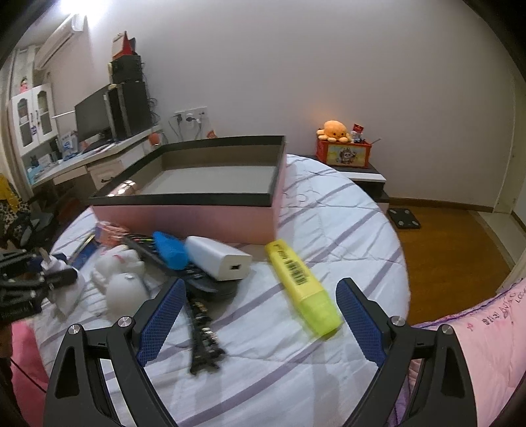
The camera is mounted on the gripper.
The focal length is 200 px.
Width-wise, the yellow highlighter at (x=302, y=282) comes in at 3 cm.
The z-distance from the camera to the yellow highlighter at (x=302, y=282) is 15 cm.
